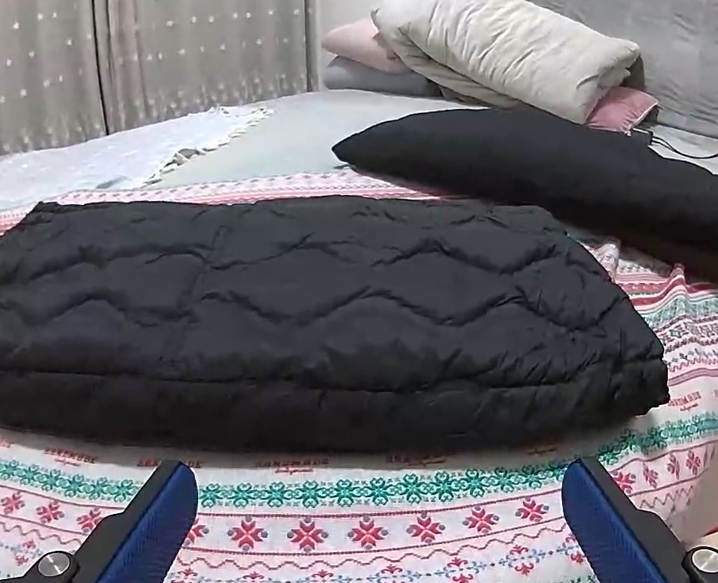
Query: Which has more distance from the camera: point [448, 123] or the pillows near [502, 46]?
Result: The pillows near [502, 46] is further away.
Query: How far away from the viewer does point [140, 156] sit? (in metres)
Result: I'd say 0.979 m.
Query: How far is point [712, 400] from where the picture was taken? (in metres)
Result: 0.278 m or so.
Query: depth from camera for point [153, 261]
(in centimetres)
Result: Maybe 31.0 cm.
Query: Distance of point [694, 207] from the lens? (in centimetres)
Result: It's roughly 41.8 cm from the lens.
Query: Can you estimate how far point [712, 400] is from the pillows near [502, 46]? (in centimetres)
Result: Roughly 138.9 cm.
